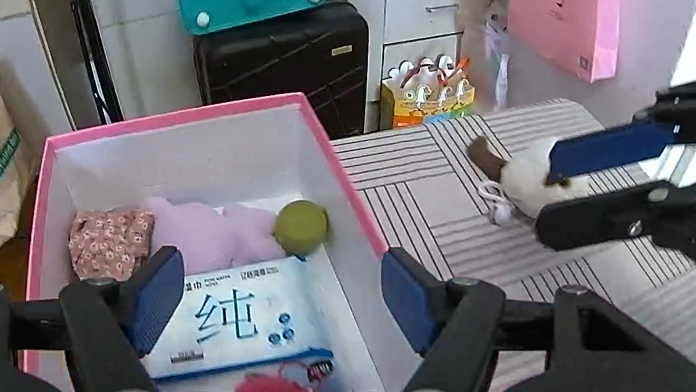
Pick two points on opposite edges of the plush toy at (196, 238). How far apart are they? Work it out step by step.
True span ≈ 9.8 cm
Edge pixels: (152, 234), (279, 246)
Span in pixels = sqrt((279 - 152)^2 + (246 - 234)^2) = 128 px
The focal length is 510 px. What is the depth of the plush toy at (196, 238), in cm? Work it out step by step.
Depth = focal length * true span / span in pixels = 510 * 9.8 / 128 = 39.0 cm
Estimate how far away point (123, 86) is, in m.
1.190
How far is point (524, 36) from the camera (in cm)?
108.3
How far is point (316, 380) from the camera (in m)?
0.296
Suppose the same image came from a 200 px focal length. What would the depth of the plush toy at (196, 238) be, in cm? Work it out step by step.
Depth = focal length * true span / span in pixels = 200 * 9.8 / 128 = 15.3 cm
